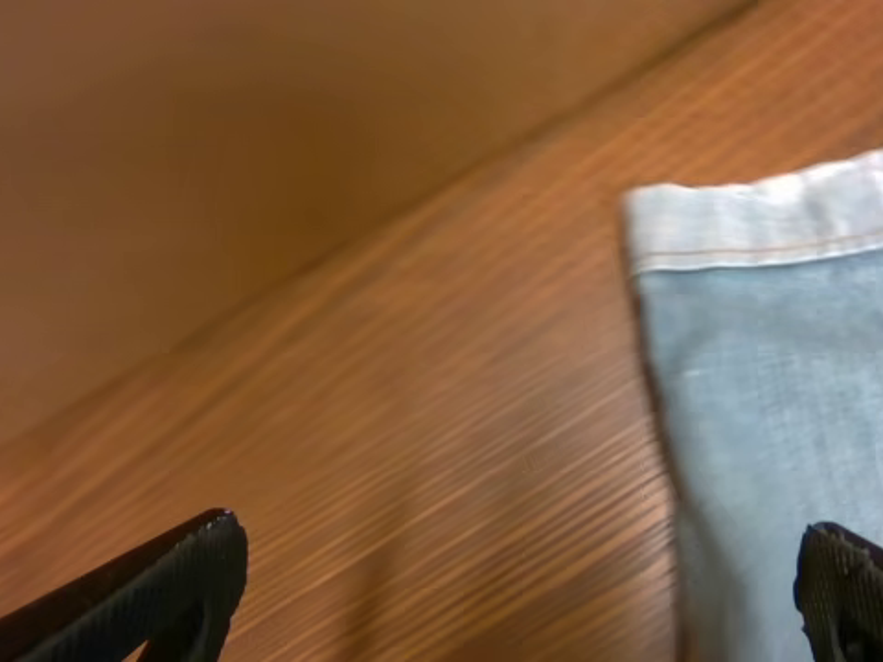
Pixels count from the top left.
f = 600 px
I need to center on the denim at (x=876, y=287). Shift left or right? Right.
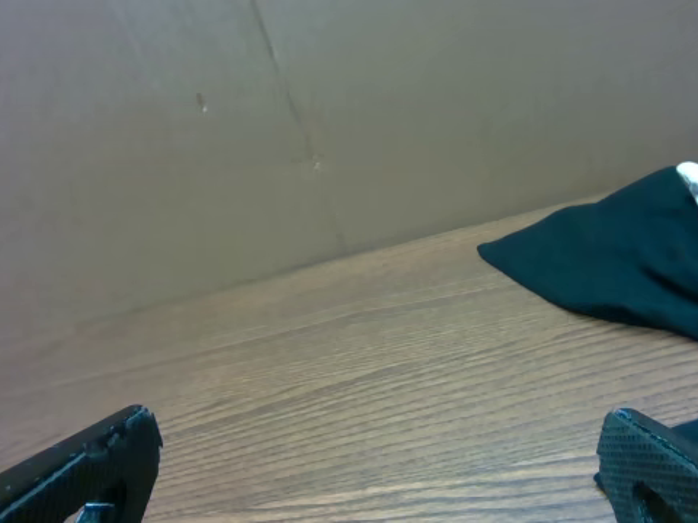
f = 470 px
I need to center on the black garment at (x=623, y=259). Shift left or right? Right.
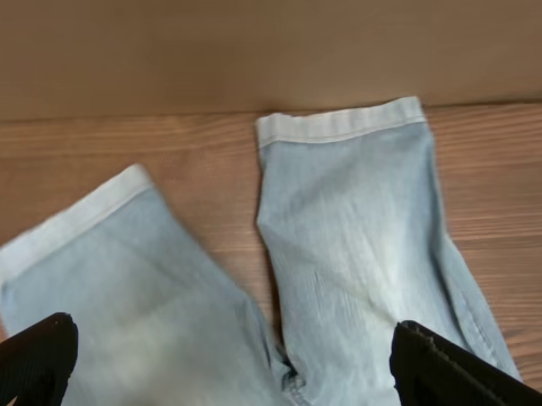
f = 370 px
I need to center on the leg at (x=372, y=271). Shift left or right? Right.
